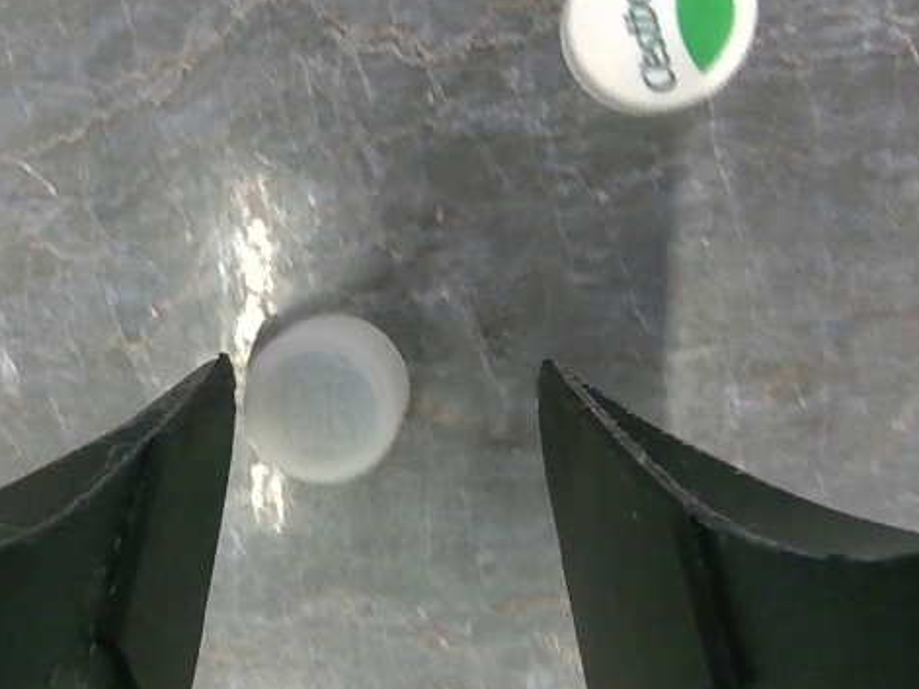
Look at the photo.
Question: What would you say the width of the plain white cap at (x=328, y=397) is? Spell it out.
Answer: three centimetres

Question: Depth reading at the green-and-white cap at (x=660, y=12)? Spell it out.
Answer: thirteen centimetres

